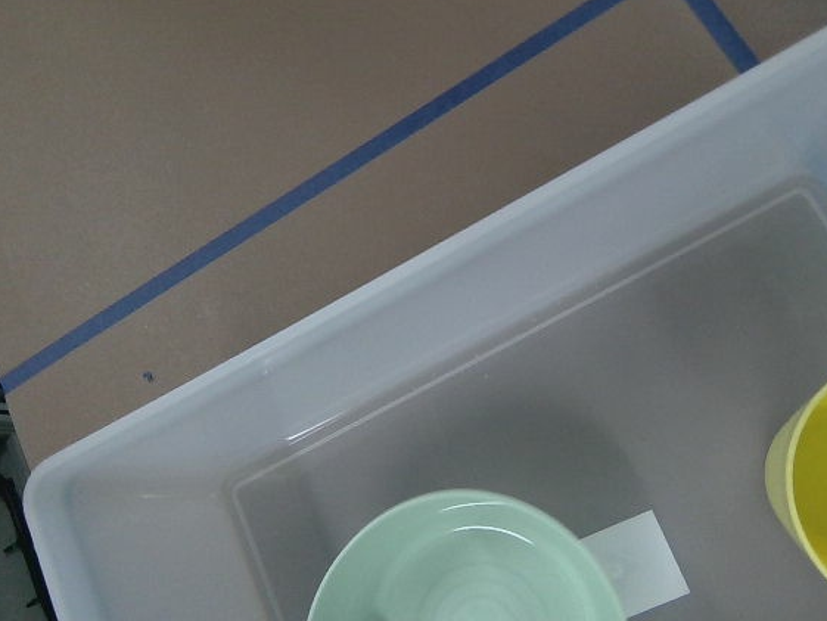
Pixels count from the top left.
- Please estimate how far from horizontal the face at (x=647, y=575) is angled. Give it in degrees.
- 0 deg
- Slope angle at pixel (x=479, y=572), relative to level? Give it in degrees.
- 12 deg
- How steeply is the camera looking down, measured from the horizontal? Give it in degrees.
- 70 deg
